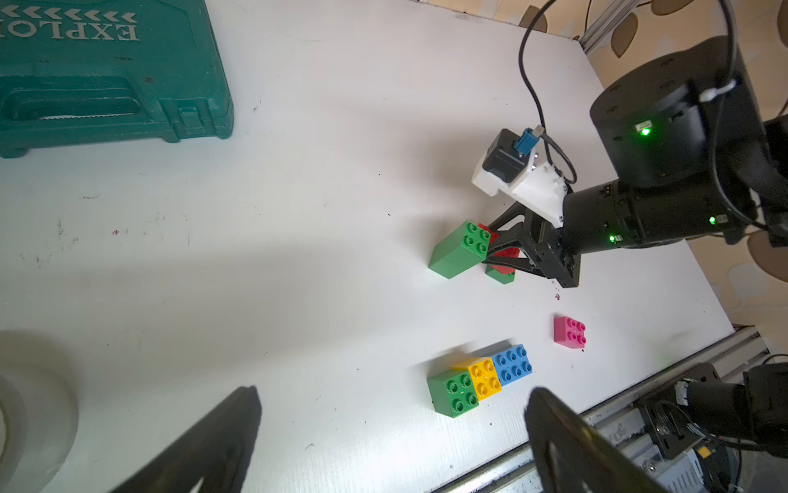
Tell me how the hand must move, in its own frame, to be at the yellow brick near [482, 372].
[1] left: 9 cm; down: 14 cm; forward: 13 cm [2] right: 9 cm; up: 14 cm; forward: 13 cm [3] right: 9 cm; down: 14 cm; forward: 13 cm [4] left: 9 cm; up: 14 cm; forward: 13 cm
3
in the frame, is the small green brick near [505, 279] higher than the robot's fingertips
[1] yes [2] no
1
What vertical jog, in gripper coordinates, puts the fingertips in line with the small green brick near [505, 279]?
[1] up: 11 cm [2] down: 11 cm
2
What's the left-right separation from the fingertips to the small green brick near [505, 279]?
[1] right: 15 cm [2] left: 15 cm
1
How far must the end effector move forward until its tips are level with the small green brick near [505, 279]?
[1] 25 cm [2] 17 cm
1
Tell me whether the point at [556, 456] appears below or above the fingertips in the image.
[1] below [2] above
1
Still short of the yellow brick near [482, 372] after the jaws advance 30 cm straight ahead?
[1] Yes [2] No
2
